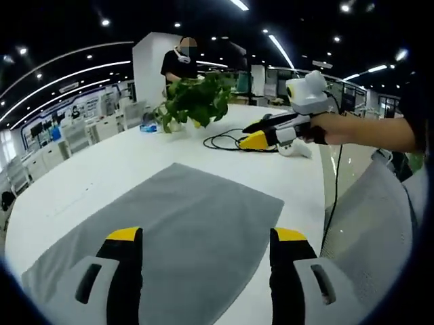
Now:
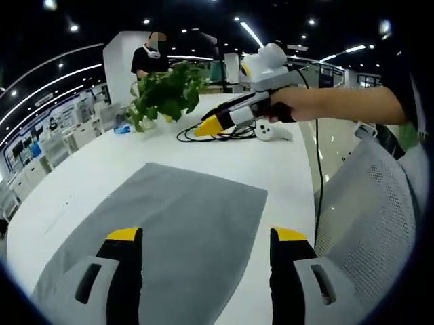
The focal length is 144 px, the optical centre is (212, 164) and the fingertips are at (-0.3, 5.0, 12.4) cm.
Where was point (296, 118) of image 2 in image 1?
[328, 141]
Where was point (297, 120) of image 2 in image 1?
[329, 143]
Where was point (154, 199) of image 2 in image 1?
[179, 197]
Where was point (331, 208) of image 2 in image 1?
[340, 222]
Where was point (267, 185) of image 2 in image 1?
[284, 196]
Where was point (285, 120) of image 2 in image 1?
[318, 142]
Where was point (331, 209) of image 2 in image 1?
[340, 223]
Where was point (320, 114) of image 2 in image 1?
[349, 139]
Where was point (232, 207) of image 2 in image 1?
[250, 213]
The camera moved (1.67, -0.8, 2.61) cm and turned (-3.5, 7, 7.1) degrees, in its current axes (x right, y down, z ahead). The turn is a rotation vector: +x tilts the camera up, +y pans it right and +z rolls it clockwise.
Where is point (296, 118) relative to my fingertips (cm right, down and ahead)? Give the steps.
In image 1: (328, 141)
Lens distortion: too large to triangulate
Estimated depth ~ 20.3 cm
Right of the camera ~ 14.1 cm
Down from the camera ~ -7.9 cm
From the fingertips = (right, down, depth) - fingertips = (14.1, -7.9, 20.3) - (-0.3, 5.0, 12.4) = (14.4, -12.9, 7.9) cm
Would the fingertips close on that exact spot? no
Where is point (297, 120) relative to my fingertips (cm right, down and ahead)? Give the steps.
In image 1: (329, 143)
Lens distortion: too large to triangulate
Estimated depth ~ 20.6 cm
Right of the camera ~ 14.5 cm
Down from the camera ~ -7.7 cm
From the fingertips = (right, down, depth) - fingertips = (14.5, -7.7, 20.6) - (-0.3, 5.0, 12.4) = (14.8, -12.7, 8.2) cm
Would the fingertips close on that exact spot? no
